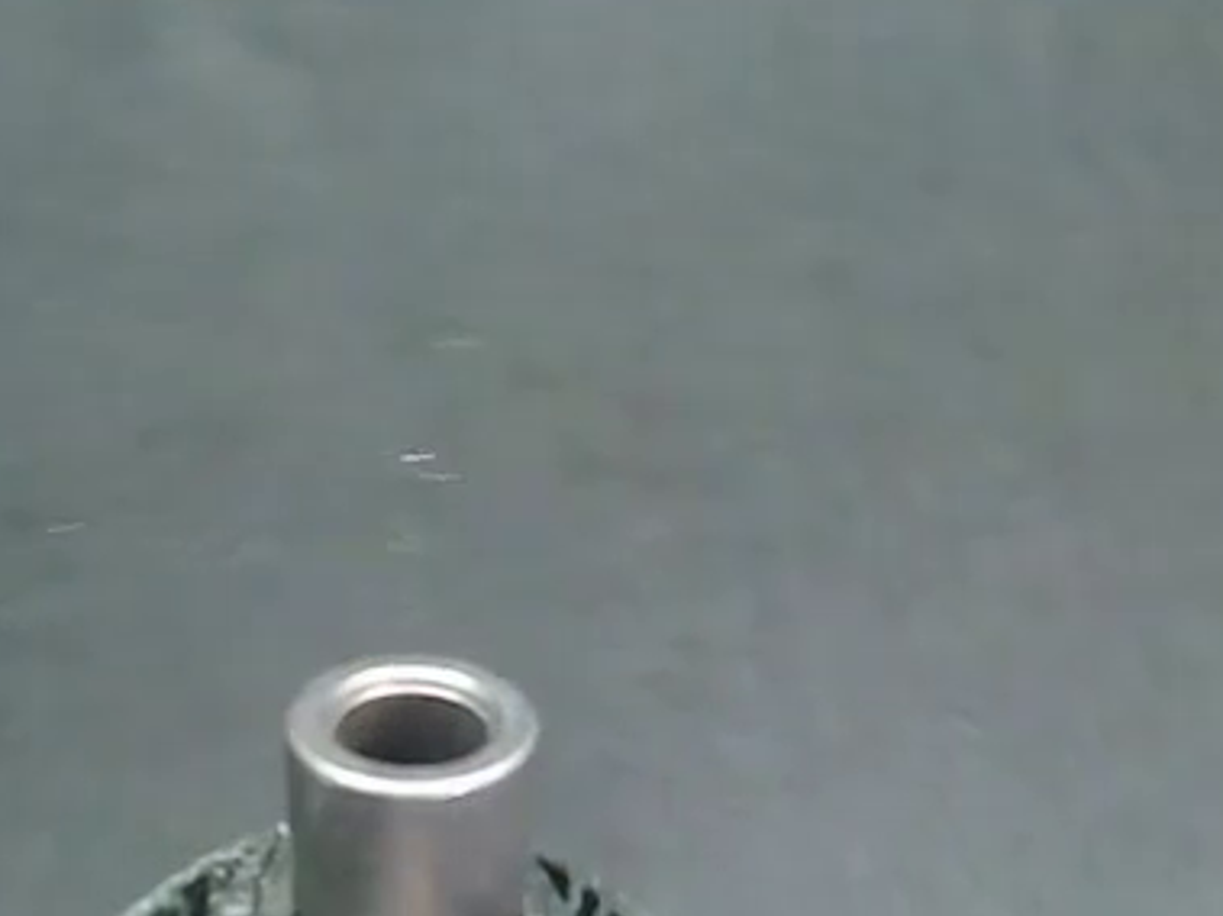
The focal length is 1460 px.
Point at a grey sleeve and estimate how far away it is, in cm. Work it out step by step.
Pixel: (408, 875)
Edge pixels: (295, 898), (521, 898)
Apparent span = 521 - 295 = 226 px
Physical span ~ 1.8 cm
Distance = focal length * physical span / apparent span = 1460 * 1.8 / 226 = 11.6 cm
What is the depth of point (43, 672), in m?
0.224
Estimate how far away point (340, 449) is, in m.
0.233
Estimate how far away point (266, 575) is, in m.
0.231
